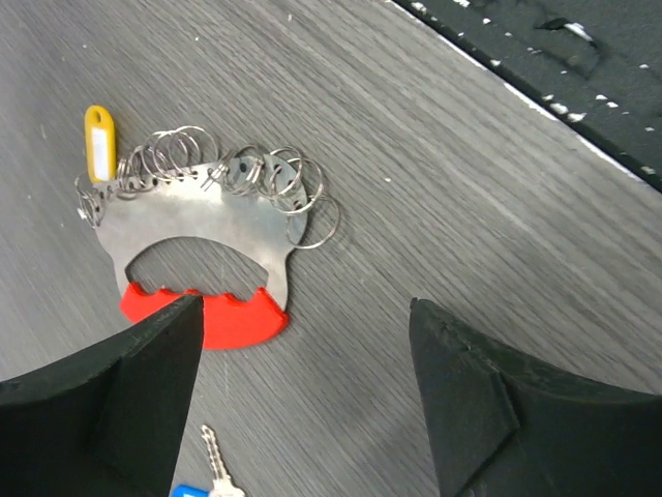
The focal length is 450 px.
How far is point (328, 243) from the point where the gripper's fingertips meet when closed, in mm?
36

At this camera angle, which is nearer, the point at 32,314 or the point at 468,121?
the point at 468,121

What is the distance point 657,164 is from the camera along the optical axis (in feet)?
0.395

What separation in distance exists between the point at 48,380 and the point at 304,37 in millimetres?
147

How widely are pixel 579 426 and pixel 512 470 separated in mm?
24

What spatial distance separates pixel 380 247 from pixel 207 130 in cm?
10.0

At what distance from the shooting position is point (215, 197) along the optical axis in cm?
20.3

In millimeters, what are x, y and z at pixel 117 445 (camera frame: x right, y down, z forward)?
(-40, 37, 81)

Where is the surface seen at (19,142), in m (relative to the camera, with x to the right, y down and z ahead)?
(-0.218, -0.074, 0.301)

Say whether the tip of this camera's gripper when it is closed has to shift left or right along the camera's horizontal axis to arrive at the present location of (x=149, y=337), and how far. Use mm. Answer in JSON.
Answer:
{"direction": "left", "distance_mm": 35}

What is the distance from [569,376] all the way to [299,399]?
13.4cm

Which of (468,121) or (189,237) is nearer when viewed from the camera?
(468,121)

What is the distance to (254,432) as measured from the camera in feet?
0.703

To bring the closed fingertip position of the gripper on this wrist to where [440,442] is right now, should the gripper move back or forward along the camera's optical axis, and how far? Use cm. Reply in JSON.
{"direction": "back", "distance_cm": 3.3}

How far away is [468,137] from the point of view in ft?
0.477

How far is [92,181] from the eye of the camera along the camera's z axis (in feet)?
0.823

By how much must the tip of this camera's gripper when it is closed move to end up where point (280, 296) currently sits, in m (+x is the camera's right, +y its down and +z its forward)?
(-0.014, 0.002, 0.043)

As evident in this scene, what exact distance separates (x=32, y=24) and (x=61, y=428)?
30.7cm

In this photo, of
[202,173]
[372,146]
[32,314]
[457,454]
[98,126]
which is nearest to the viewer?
[457,454]

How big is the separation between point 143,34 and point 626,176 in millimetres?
218

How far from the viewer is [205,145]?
20.7 centimetres

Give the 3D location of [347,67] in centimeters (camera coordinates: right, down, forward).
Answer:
(0.6, -6.6, 16.4)

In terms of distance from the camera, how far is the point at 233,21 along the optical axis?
189 mm

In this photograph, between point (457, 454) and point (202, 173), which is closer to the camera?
point (457, 454)

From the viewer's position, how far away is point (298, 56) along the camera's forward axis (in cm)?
17.4

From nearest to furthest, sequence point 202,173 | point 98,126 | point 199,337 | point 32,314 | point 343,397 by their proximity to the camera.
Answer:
point 199,337 → point 343,397 → point 202,173 → point 98,126 → point 32,314

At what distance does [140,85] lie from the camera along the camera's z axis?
0.741 feet
